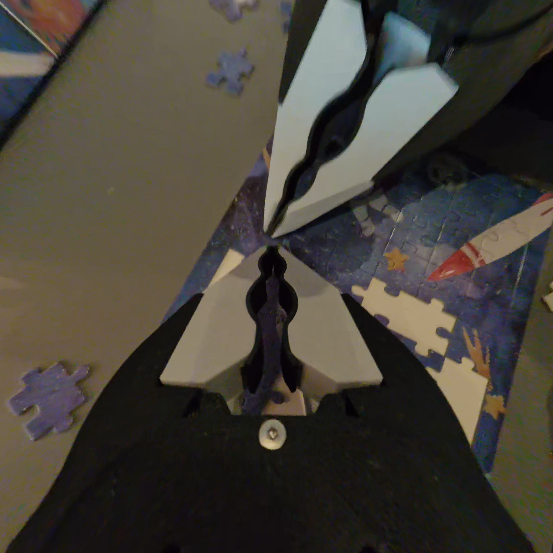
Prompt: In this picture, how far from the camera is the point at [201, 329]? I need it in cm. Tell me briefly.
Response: The camera is 8.1 centimeters from the point at [201, 329].

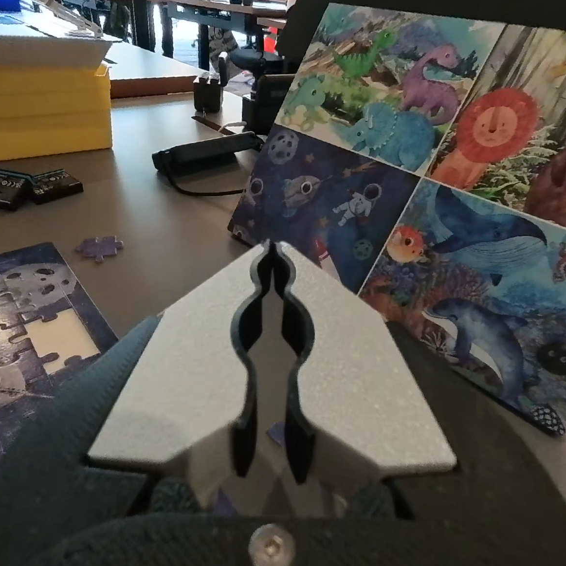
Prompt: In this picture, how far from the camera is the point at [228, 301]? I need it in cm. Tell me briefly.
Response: The camera is 10.1 centimeters from the point at [228, 301].

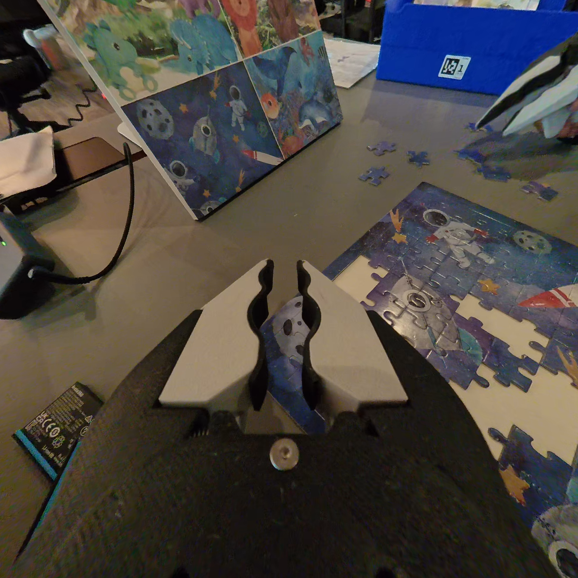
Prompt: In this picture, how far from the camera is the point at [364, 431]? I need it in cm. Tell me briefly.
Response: The camera is 6.0 centimeters from the point at [364, 431].

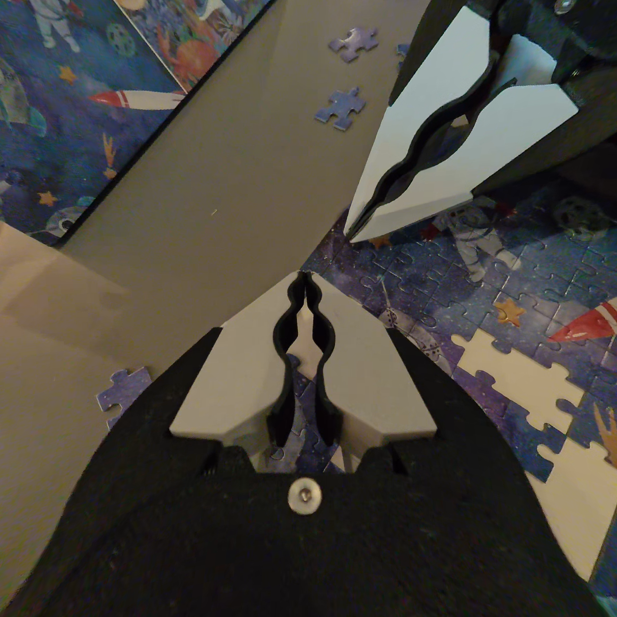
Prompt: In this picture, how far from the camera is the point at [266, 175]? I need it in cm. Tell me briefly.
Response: The camera is 19.8 centimeters from the point at [266, 175].

